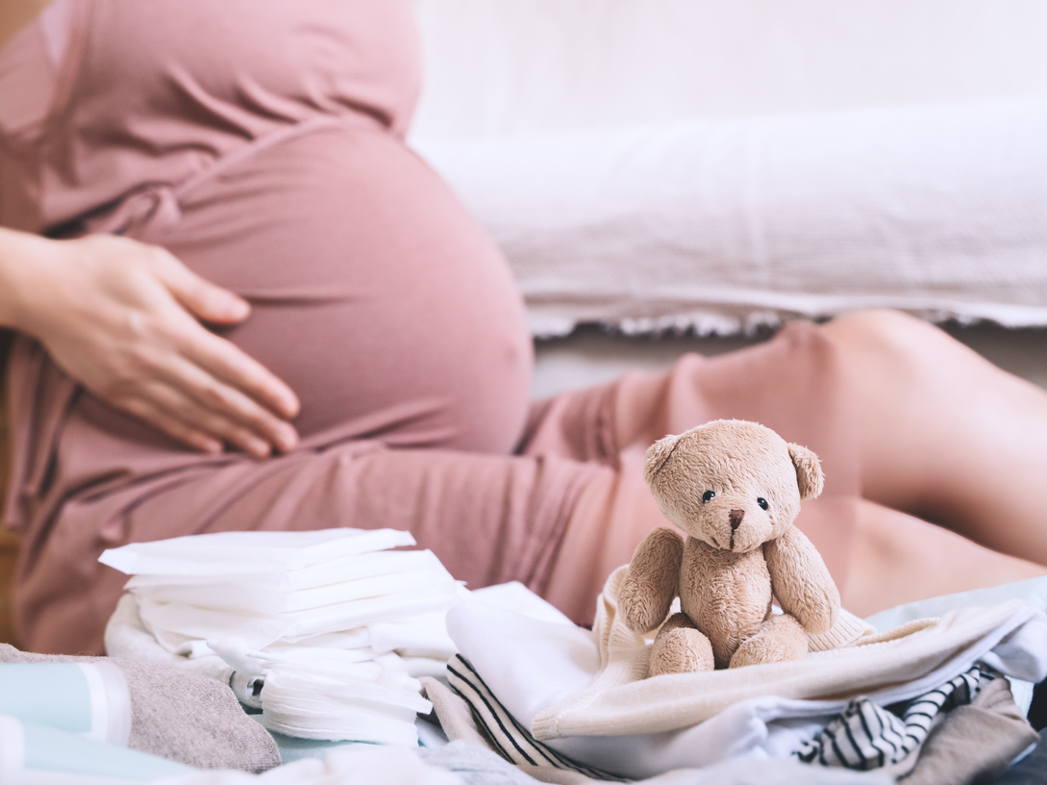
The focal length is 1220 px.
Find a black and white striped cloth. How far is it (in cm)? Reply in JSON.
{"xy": [890, 729], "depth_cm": 52.7}
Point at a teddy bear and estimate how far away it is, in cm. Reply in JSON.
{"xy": [728, 552], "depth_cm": 58.8}
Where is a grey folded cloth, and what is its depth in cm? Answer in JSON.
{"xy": [169, 712], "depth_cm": 59.5}
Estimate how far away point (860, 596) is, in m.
0.807
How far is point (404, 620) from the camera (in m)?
0.745
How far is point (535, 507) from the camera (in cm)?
86.9
